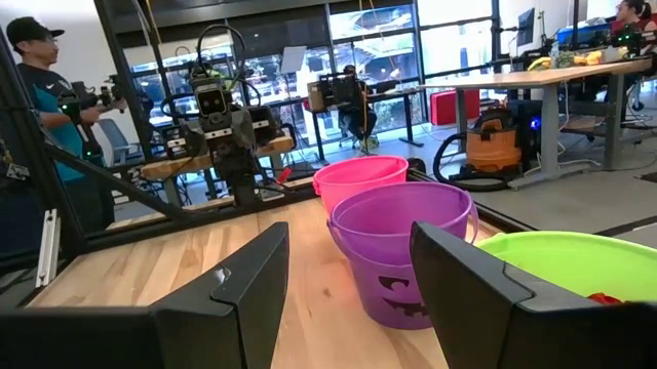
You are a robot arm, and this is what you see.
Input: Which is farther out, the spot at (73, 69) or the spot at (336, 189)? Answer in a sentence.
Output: When the spot at (73, 69) and the spot at (336, 189) are compared by camera distance, the farther is the spot at (73, 69).
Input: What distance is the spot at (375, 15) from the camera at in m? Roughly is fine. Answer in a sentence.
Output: In this image, the depth of the spot at (375, 15) is roughly 5.1 m.
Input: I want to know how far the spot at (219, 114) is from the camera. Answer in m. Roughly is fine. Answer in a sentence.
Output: The image puts the spot at (219, 114) at a depth of 0.6 m.
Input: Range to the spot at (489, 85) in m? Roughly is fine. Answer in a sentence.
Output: In camera coordinates, the spot at (489, 85) has a depth of 2.8 m.
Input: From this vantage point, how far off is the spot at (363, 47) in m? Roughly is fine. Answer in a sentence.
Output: The image puts the spot at (363, 47) at a depth of 5.1 m.
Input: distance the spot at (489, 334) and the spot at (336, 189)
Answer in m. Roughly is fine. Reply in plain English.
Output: Straight-line distance, the spot at (489, 334) to the spot at (336, 189): 0.4 m.
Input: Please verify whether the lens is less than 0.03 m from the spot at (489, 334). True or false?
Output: false
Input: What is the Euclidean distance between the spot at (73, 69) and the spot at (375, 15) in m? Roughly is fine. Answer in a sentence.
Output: Measured point to point, the spot at (73, 69) and the spot at (375, 15) are 4.0 m apart.
